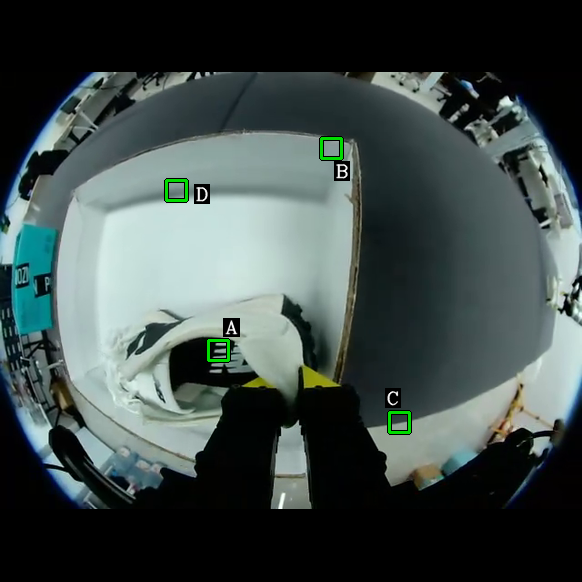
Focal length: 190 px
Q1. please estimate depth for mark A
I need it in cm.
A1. The camera is 16.4 centimetres from mark A.

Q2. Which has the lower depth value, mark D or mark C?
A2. Mark D sits closer.

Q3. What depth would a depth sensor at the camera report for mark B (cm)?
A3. Mark B sits about 11.3 centimetres away.

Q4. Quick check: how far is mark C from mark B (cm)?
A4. Somewhere around 36.8 centimetres.

